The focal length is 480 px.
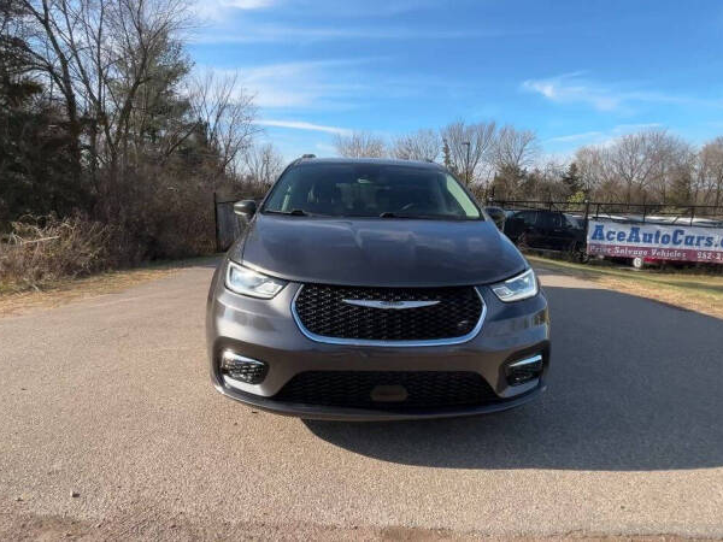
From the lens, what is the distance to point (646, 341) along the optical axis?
15.9 ft

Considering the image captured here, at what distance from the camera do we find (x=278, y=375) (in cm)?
240

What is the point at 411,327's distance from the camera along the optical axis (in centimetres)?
242

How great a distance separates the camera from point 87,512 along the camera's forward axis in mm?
2133

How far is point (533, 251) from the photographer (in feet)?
59.3

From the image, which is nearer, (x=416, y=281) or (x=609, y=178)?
(x=416, y=281)

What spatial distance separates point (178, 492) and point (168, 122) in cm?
2675

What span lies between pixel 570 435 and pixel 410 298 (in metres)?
1.35

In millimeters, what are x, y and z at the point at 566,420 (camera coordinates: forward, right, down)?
(3013, 1287, 940)

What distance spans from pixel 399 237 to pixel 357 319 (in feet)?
2.56

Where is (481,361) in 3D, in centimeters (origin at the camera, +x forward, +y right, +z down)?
(243, 60, 46)

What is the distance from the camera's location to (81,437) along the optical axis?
2.76 m

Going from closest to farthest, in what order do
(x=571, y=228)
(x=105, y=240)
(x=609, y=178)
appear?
(x=105, y=240) → (x=571, y=228) → (x=609, y=178)

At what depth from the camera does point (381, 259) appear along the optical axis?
2641mm

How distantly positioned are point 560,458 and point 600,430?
1.57ft

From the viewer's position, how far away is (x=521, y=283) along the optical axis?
2777 mm

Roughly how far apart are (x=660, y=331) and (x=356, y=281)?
4.37 meters

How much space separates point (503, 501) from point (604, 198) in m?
53.3

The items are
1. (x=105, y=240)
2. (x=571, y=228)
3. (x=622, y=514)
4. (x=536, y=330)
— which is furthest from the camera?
(x=571, y=228)

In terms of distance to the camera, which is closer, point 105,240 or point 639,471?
point 639,471

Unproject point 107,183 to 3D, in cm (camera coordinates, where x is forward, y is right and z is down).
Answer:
(1195, -620, -214)

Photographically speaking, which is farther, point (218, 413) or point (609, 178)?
point (609, 178)

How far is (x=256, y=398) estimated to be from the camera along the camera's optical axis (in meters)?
2.46
